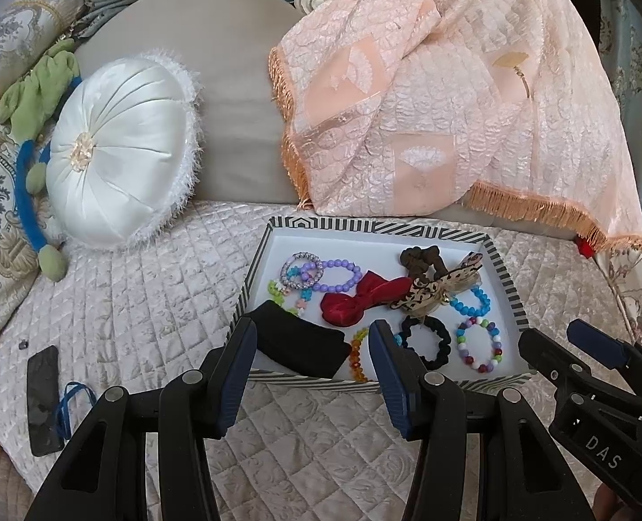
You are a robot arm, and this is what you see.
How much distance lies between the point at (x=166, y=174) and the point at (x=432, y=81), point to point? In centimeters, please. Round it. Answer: Around 44 centimeters.
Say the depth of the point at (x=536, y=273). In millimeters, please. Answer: Looks like 354 millimeters.
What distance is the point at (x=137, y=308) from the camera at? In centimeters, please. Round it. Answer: Looks like 31 centimeters.
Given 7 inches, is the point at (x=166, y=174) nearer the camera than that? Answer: No.
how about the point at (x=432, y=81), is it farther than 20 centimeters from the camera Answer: Yes.
